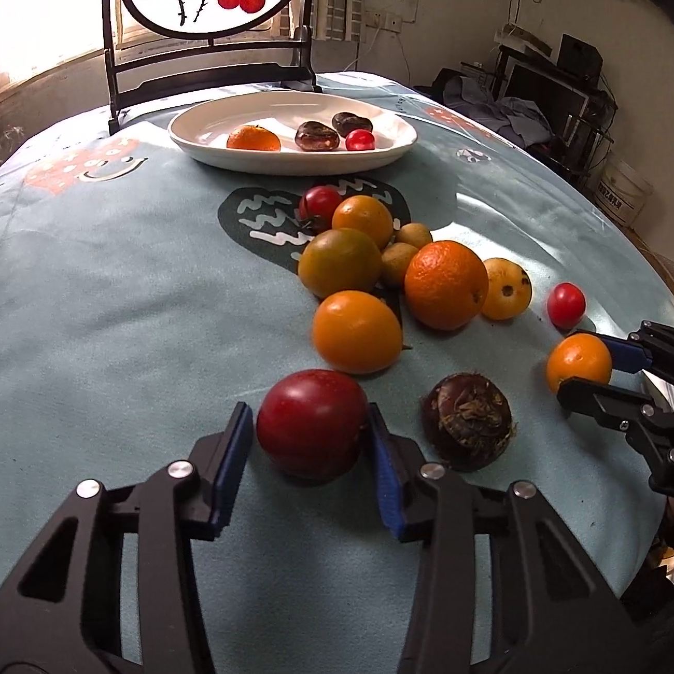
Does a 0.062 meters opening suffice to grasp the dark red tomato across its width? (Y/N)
Y.

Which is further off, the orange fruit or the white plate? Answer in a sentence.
The farther one is the white plate.

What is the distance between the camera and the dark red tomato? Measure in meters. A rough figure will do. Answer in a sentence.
The depth is 0.09 meters.

